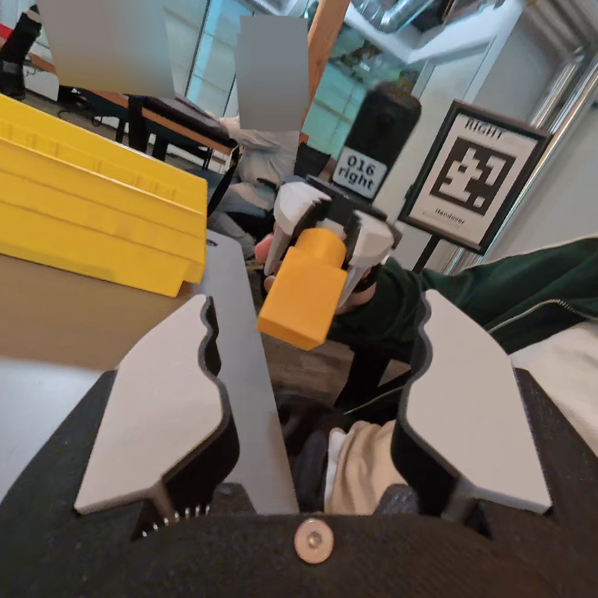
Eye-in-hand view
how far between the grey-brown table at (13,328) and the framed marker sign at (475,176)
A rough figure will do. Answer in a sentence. A straight line from the grey-brown table at (13,328) to the framed marker sign at (475,176) would be 0.93 m long.
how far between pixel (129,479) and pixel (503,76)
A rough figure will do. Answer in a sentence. A straight line from pixel (129,479) to pixel (503,76) would be 3.50 m long.
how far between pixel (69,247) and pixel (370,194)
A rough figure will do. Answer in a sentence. A straight line from pixel (69,247) to pixel (370,194) would be 0.28 m long.
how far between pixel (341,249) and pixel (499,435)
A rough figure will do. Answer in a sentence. A straight line from pixel (341,249) to pixel (499,435) would be 0.12 m long.
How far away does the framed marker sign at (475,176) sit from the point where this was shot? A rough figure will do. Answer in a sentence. Measured from the camera, the framed marker sign at (475,176) is 0.82 m away.
